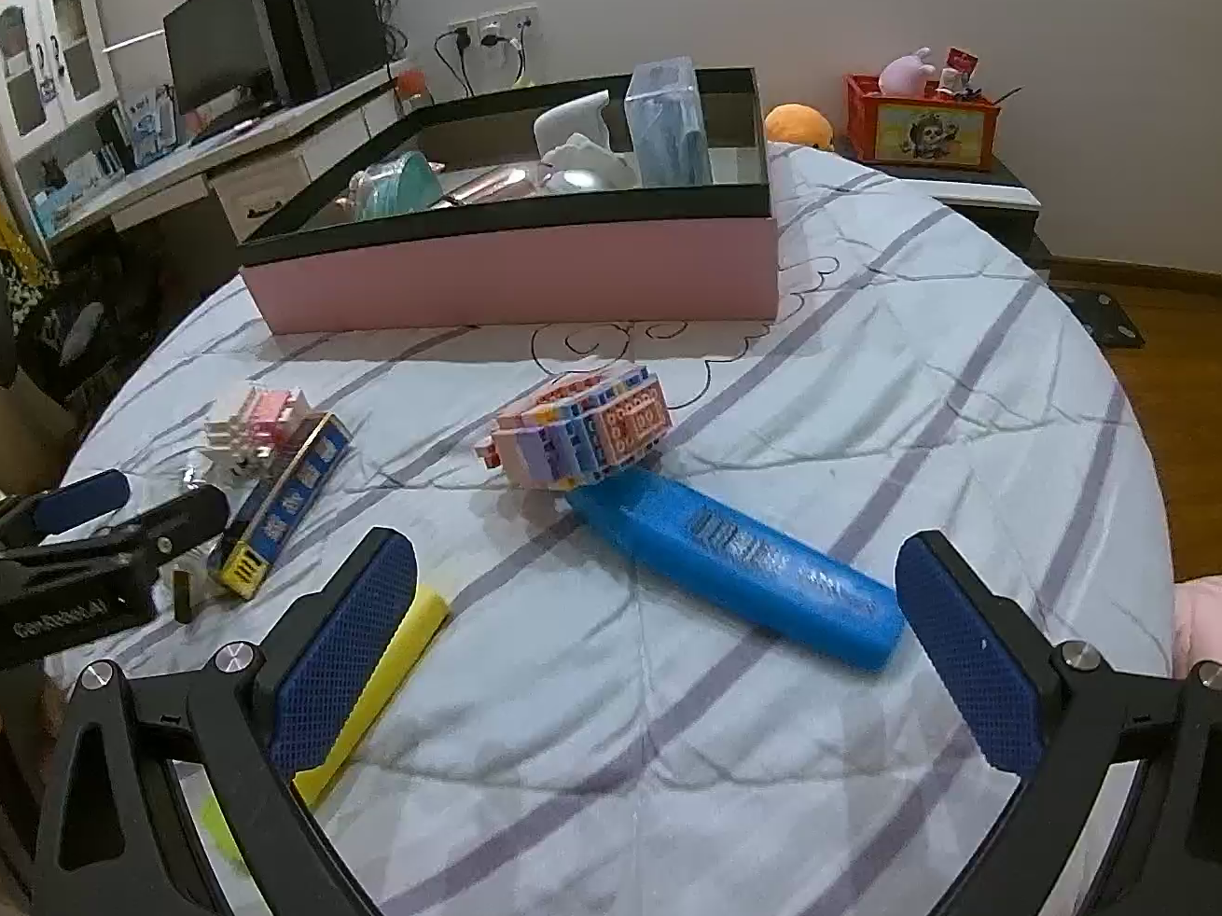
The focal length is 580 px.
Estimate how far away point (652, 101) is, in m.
0.23
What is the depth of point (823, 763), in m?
0.10
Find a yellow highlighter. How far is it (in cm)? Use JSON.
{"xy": [427, 611], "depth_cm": 14.0}
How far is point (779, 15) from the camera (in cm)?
112.0
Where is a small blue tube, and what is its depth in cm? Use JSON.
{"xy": [748, 569], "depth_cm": 13.4}
